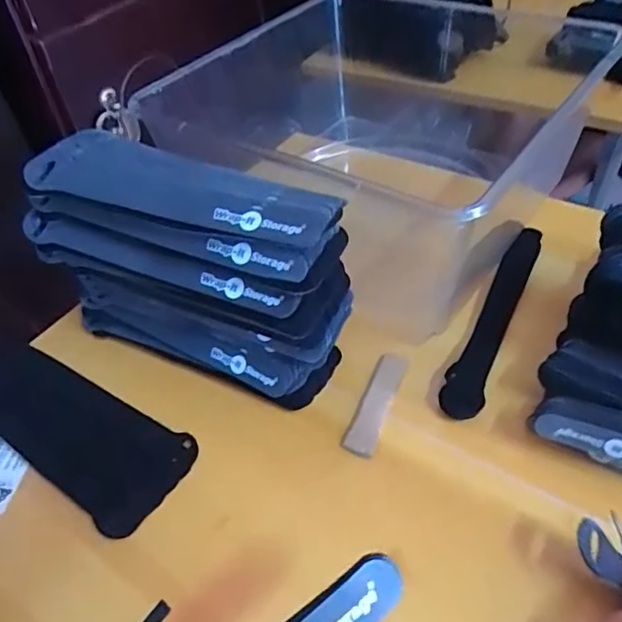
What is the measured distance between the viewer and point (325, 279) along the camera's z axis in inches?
13.50

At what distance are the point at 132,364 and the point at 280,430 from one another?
0.138 metres

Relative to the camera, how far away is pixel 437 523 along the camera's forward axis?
330 millimetres

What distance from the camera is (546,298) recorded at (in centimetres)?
45.7

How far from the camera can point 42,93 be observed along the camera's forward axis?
0.540 meters

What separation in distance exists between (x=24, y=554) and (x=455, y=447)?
0.913ft

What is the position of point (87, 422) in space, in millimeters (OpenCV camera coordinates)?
(-161, 80, 399)

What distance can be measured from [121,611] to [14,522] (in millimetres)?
101

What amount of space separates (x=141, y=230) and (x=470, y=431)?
25.2cm

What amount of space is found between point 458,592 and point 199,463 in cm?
17.7

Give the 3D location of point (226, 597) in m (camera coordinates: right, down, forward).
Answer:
(-0.048, 0.164, 0.318)

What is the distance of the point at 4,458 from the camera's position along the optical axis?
0.393m

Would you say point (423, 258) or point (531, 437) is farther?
point (423, 258)

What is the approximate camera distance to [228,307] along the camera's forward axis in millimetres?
357

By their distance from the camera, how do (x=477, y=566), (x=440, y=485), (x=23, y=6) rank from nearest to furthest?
(x=477, y=566) → (x=440, y=485) → (x=23, y=6)

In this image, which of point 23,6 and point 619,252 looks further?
point 23,6

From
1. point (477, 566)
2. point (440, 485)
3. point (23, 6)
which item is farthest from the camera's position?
point (23, 6)

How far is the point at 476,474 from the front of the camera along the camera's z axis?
0.350m

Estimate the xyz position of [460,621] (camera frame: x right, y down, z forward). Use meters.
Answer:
(0.080, 0.165, 0.295)

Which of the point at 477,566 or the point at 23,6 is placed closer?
the point at 477,566

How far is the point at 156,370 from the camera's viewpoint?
1.417ft

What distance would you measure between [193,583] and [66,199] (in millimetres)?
249

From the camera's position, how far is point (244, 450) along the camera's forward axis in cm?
37.6
